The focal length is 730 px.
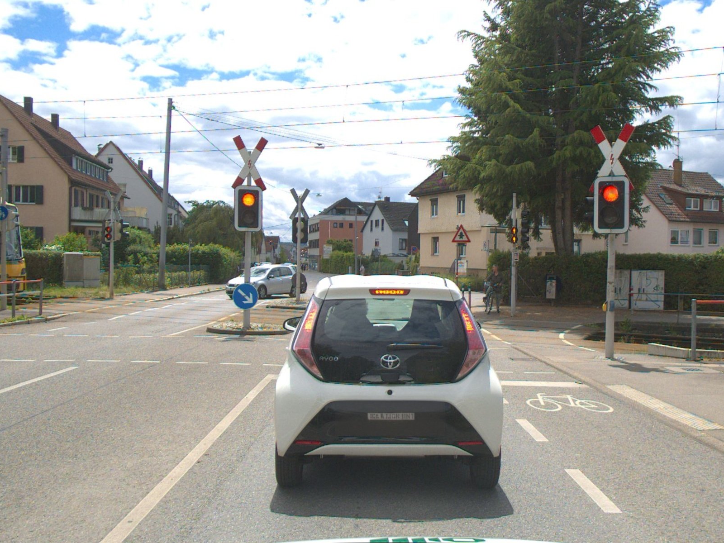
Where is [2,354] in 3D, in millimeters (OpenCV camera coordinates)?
(-6287, 1379, 13051)

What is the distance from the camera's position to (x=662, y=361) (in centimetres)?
1290

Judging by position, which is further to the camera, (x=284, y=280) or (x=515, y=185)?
(x=284, y=280)

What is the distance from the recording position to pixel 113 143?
8005 cm

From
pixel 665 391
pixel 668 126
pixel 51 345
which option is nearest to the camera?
pixel 665 391

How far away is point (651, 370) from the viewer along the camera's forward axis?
1164cm

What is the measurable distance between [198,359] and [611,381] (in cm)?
663

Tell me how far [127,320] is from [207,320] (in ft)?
7.31

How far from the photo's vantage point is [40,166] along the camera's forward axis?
5400 cm

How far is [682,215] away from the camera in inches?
2259

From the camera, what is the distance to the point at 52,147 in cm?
5704

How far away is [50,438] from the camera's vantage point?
6.67 metres

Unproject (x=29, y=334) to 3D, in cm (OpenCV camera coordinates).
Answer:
(-729, 132, 1633)

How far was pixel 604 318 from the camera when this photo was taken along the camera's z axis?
2391 centimetres

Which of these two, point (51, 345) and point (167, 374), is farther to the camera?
point (51, 345)

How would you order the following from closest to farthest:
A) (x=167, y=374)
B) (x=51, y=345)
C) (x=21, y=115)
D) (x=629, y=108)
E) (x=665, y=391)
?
1. (x=665, y=391)
2. (x=167, y=374)
3. (x=51, y=345)
4. (x=629, y=108)
5. (x=21, y=115)

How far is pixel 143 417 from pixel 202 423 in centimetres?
67

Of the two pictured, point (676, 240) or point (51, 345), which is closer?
point (51, 345)

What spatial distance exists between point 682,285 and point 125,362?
2069 cm

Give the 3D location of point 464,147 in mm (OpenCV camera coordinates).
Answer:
(3904, -4492, 27708)

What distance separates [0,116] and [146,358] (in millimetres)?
48651

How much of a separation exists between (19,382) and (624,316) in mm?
19779

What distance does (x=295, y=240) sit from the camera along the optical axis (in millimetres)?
30084
